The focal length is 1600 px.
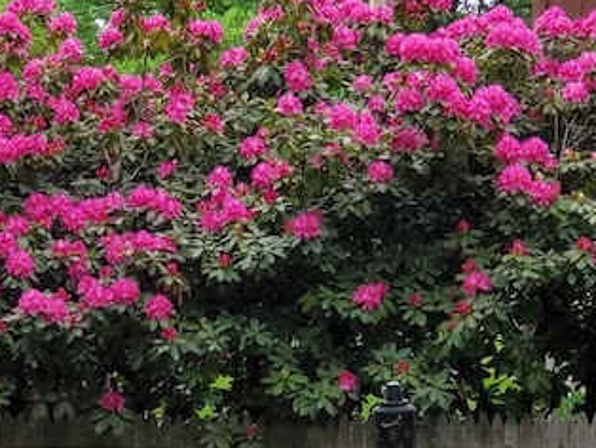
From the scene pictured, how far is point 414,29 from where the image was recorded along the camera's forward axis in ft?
35.8

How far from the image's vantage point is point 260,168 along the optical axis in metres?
9.71

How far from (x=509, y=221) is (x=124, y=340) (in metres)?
2.44

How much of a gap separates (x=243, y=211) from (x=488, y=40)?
6.16 ft

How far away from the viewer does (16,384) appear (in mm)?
10157

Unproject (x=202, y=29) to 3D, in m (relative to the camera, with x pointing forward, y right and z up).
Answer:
(10.75, -0.64, 1.31)

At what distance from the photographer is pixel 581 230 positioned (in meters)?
9.47

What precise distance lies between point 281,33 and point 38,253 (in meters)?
2.30

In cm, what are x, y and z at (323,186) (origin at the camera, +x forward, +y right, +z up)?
(938, 15, 22)

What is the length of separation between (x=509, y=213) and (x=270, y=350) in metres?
1.65

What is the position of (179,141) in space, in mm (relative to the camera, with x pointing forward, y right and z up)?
(10181, -757, 527)

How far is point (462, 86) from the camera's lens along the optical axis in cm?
955

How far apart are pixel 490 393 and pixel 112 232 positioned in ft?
8.92

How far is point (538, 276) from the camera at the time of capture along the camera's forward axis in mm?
9220

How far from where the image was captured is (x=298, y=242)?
9.40 m

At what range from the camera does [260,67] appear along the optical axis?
10.9 m

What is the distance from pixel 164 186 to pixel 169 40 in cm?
100

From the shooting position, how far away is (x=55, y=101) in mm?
10377
